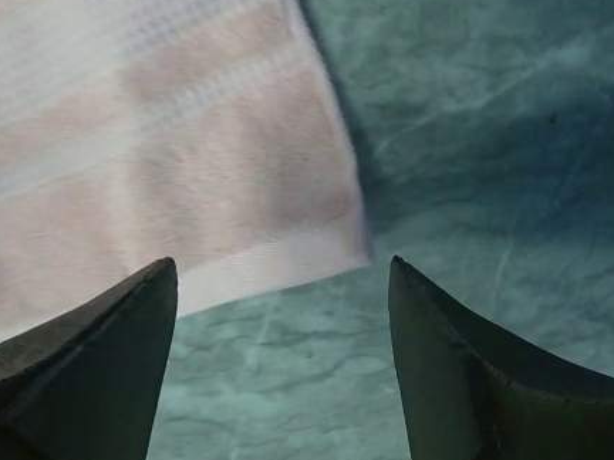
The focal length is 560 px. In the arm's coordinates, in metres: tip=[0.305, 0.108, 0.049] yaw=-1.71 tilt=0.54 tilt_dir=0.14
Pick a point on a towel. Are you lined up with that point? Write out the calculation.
Towel: at (84, 94)
Spot straight below the gripper: (304, 220)
Gap right in the picture ≈ -0.071 m
Gap up in the picture ≈ 0.040 m
Picture right, in the arm's axes = (cos(yaw), sin(yaw)) = (cos(-1.71), sin(-1.71)) = (-0.139, -0.990)
Picture up, in the arm's axes = (-sin(yaw), cos(yaw)) = (0.990, -0.139)
Move = gap right × picture right + gap up × picture up = -0.071 × (-0.139, -0.990) + 0.040 × (0.990, -0.139) = (0.049, 0.065) m
New position = tip + move = (0.305, 0.108) + (0.049, 0.065) = (0.354, 0.173) m
Distance to move = √(0.049² + 0.065²) = 0.081 m
Lined up (within 0.02 m)? 0.081 ≥ 0.02, so no
